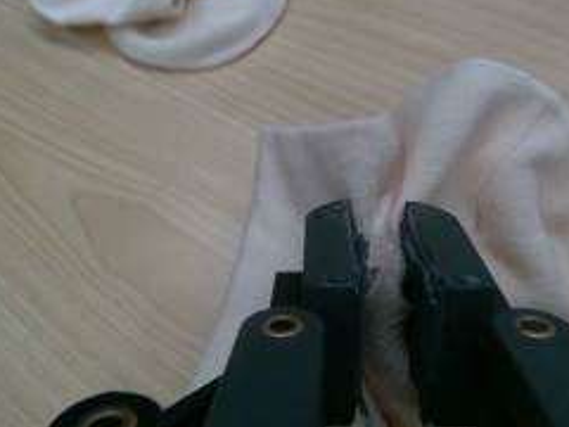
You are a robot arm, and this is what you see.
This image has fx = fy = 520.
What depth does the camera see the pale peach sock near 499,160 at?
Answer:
12cm
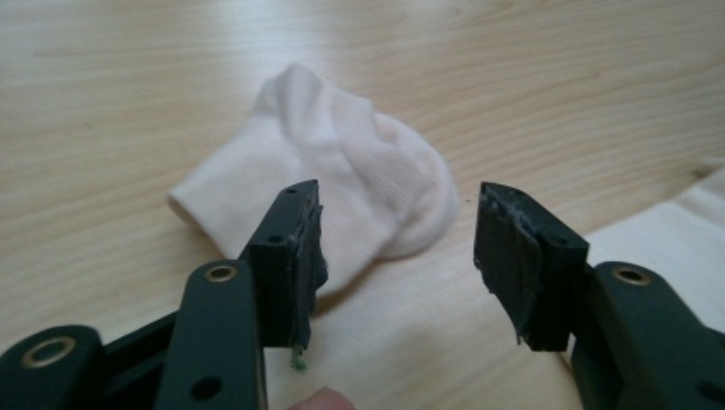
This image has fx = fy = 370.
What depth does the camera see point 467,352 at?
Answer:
12cm
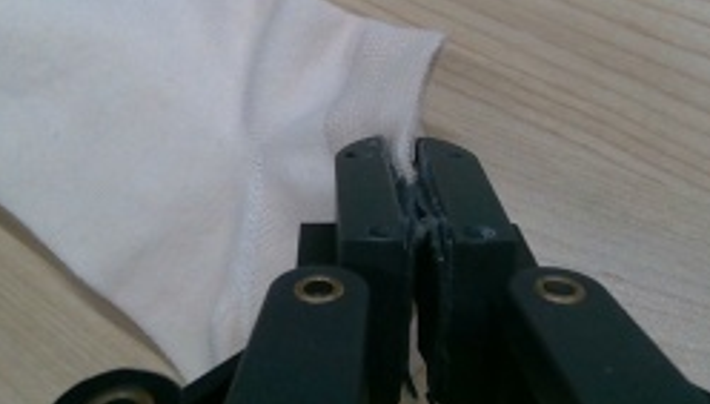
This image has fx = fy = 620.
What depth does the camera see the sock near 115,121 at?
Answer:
15cm
